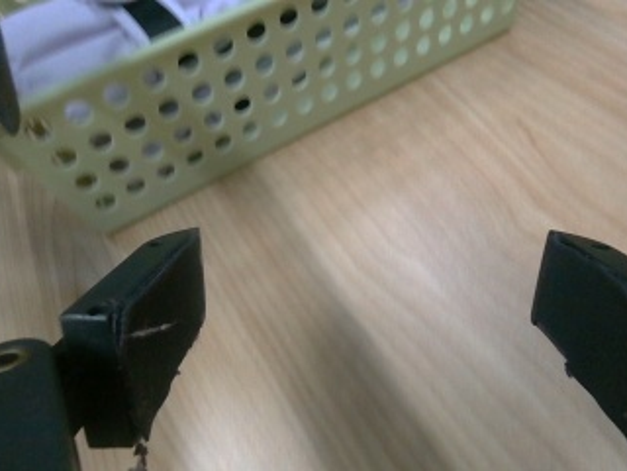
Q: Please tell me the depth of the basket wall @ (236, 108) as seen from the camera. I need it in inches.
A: 7.8 in
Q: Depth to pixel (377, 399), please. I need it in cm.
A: 15.7 cm
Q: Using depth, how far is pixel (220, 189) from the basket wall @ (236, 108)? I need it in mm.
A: 42 mm
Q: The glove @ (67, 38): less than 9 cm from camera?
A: no
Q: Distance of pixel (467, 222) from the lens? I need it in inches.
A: 7.5 in
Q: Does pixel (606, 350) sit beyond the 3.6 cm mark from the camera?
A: yes
